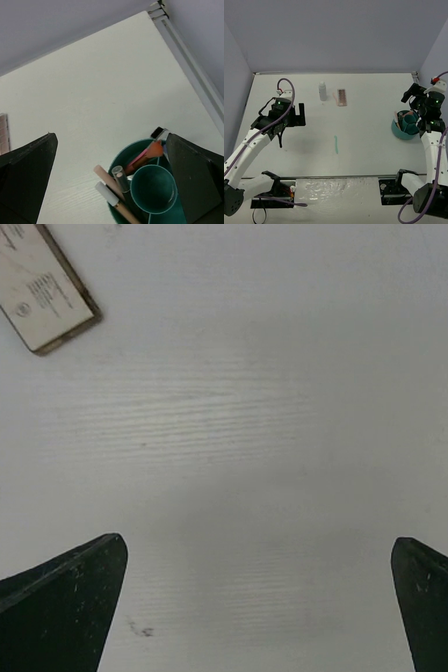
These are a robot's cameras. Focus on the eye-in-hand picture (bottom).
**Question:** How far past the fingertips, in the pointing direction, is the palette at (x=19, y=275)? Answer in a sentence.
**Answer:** The forward distance from the fingertips along the tool axis to the palette at (x=19, y=275) is 197 millimeters.

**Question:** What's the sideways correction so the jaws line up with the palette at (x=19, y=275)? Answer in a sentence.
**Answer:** The sideways correction needed to align the end effector with the palette at (x=19, y=275) is 154 millimeters to the left.

